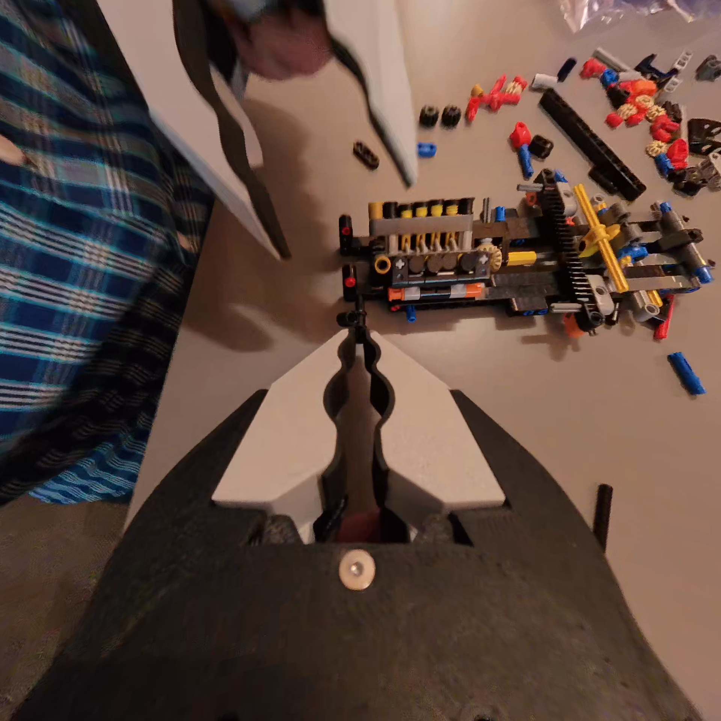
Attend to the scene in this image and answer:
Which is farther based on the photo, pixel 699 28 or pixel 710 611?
pixel 699 28

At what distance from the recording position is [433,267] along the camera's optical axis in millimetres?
143

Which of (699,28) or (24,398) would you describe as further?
(699,28)

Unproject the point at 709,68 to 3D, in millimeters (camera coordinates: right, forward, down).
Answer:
(266, 230, -222)

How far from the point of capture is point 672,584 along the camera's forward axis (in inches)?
5.34

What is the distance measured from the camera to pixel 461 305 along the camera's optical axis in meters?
0.168

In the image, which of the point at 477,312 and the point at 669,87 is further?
the point at 669,87

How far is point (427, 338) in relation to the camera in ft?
0.554

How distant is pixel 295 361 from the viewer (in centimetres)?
16.3

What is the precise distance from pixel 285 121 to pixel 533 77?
193 mm

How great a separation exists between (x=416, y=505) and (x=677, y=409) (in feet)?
0.591

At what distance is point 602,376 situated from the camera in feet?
0.539

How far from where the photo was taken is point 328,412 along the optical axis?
92mm

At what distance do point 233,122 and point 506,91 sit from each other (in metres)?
0.221

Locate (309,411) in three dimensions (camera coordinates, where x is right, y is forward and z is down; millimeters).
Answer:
(-14, 86, 15)

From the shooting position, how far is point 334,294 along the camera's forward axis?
0.575 ft

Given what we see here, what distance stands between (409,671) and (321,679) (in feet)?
0.038

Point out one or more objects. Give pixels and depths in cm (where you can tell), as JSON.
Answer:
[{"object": "table", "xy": [339, 214]}, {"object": "long black beam", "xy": [589, 144], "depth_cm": 20.7}, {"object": "blue pin", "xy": [687, 372], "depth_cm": 16.1}]
